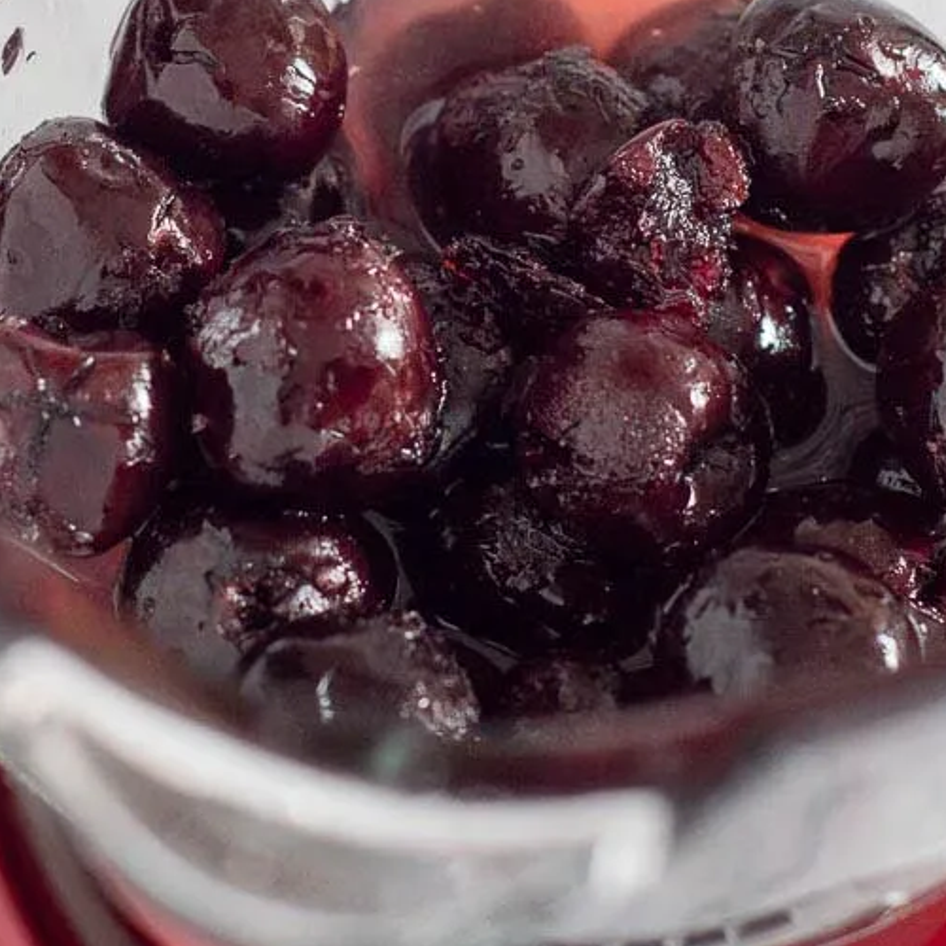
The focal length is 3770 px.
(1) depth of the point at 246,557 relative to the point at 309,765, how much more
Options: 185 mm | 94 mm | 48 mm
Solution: 48 mm
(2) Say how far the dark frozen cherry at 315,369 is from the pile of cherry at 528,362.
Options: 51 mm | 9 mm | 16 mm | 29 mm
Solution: 29 mm
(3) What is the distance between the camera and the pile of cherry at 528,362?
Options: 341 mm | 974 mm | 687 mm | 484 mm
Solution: 341 mm
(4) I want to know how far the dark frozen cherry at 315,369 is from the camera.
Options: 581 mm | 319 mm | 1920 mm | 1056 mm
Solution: 319 mm
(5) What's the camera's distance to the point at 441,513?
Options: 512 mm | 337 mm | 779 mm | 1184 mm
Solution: 337 mm
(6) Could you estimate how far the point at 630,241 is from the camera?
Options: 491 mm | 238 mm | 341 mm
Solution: 341 mm
